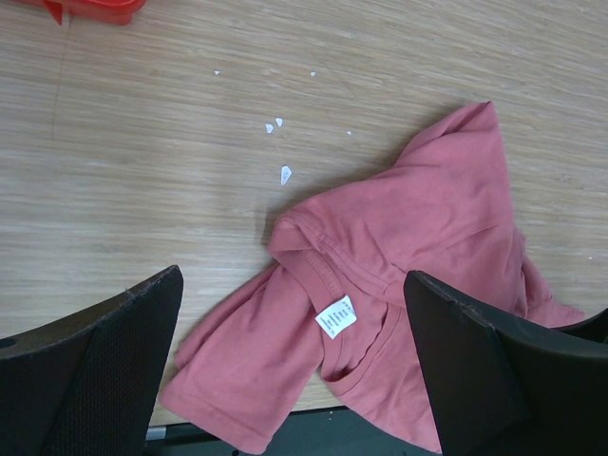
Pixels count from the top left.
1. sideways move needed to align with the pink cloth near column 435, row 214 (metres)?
right: 0.118
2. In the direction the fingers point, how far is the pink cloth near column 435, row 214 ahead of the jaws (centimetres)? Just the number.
13.4
